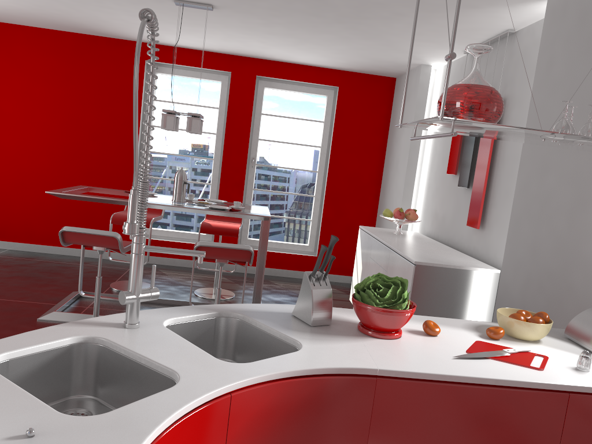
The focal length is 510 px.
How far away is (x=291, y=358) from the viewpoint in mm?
1490

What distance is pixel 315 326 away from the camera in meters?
1.81

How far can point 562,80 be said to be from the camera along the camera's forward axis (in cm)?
281

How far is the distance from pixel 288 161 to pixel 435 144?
75.2 inches

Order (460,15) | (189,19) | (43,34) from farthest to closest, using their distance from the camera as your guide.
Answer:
(43,34) > (189,19) > (460,15)

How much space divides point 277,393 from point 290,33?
3.97m

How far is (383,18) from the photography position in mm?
3909

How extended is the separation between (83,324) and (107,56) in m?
5.15

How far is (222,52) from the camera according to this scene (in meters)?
6.02

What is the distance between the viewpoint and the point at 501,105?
64.8 inches

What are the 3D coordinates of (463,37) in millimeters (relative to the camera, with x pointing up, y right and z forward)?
(1493, 1353, 4145)

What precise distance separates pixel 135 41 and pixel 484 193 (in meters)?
4.30

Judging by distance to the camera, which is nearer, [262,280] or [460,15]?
[460,15]

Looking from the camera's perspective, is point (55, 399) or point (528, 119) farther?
point (528, 119)

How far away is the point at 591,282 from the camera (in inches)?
94.4

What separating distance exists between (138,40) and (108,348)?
0.85m

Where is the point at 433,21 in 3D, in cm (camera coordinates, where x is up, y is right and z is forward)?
(149, 103, 381)

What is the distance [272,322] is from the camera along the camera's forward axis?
1793 millimetres

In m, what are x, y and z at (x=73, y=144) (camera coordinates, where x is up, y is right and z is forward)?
(0.92, -2.62, 6.04)

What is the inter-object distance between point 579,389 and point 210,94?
17.8 feet

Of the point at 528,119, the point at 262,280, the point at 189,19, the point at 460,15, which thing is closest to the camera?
the point at 528,119

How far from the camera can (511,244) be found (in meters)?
3.15

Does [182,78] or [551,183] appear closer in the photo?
[551,183]
